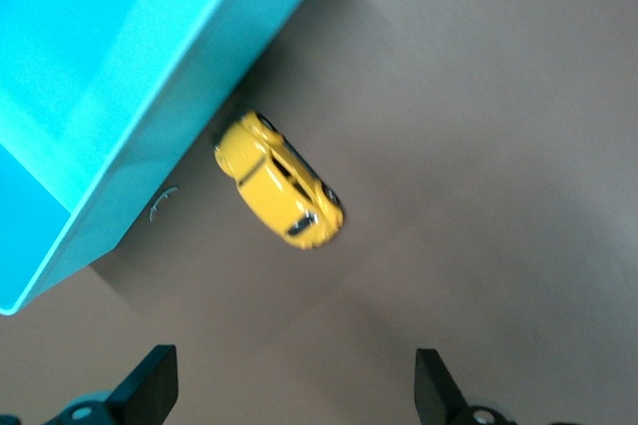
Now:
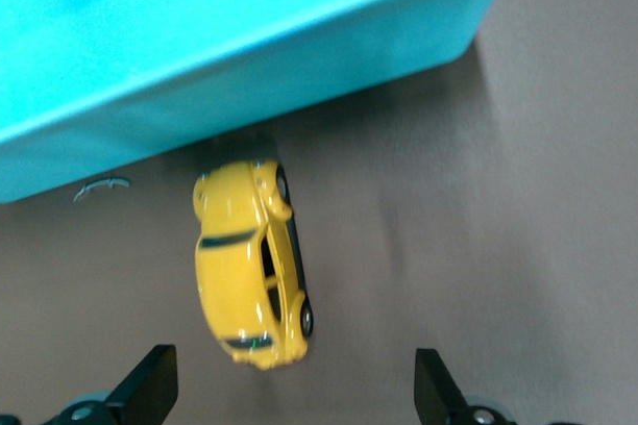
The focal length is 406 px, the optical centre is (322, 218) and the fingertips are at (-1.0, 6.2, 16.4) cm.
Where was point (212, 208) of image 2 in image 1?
[233, 162]
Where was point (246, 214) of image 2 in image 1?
[253, 150]
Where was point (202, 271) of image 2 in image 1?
[248, 199]
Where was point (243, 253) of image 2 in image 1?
[265, 172]
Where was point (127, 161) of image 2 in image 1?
[166, 175]
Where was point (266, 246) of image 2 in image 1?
[276, 161]
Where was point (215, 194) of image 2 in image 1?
[230, 152]
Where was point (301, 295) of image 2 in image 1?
[317, 181]
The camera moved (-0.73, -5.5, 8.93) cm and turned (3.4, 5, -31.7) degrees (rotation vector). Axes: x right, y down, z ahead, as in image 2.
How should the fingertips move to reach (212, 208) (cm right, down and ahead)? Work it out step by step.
Match in image 1: (233, 162)
Lens distortion: small
Without the rotation = (233, 162) rotated by (-3.4, -5, 31.7) degrees = (235, 136)
Disparity in y = 136 − 208 = -72 px
Pixels from centre = 136 − 218 = -82 px
Depth = (focal length × move down − pixels from centre × move ahead) / disparity = (406 × (-5.5) − (-82) × 8.93) / (-72) = (-2233 − (-732.26)) / (-72) = -1500.74 / (-72) = 20.8 cm
Right of the camera = (x − centre x) × depth / focal length = (212 − 322) × 20.8 / 406 = -5.6 cm
Down from the camera = (y − centre y) × depth / focal length = (208 − 218) × 20.8 / 406 = -0.5 cm
Offset = (right, down, depth) − fingertips = (-5.6, -0.5, 20.8) − (-1.0, 6.2, 16.4) = (-4.6, -6.7, 4.4) cm
Between the fingers? no
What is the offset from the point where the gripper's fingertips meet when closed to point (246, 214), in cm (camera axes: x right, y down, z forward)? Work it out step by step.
Match in image 1: (253, 150)
Lens distortion: small
Without the rotation = (253, 150) rotated by (-3.4, -5, 31.7) degrees = (259, 137)
Disparity in y = 137 − 214 = -77 px
Pixels from centre = 137 − 218 = -81 px
Depth = (focal length × move down − pixels from centre × move ahead) / disparity = (406 × (-5.5) − (-81) × 8.93) / (-77) = (-2233 − (-723.33)) / (-77) = -1509.67 / (-77) = 19.6 cm
Right of the camera = (x − centre x) × depth / focal length = (246 − 322) × 19.6 / 406 = -3.7 cm
Down from the camera = (y − centre y) × depth / focal length = (214 − 218) × 19.6 / 406 = -0.2 cm
Offset = (right, down, depth) − fingertips = (-3.7, -0.2, 19.6) − (-1.0, 6.2, 16.4) = (-2.7, -6.4, 3.2) cm
Between the fingers? no
